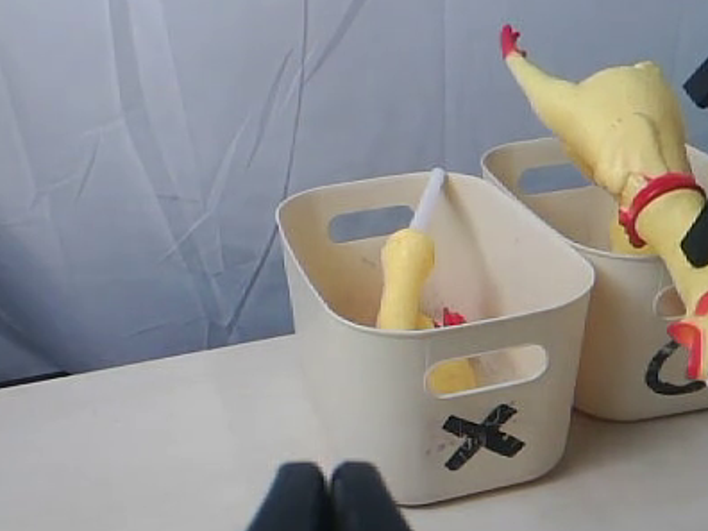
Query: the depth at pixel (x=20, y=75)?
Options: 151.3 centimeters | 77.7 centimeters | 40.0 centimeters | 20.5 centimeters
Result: 77.7 centimeters
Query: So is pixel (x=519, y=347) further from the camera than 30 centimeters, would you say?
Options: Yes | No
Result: Yes
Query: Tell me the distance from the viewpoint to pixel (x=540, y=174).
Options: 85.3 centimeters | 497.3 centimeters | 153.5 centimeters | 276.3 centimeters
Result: 85.3 centimeters
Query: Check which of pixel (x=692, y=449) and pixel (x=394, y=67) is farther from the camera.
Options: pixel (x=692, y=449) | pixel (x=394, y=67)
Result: pixel (x=394, y=67)
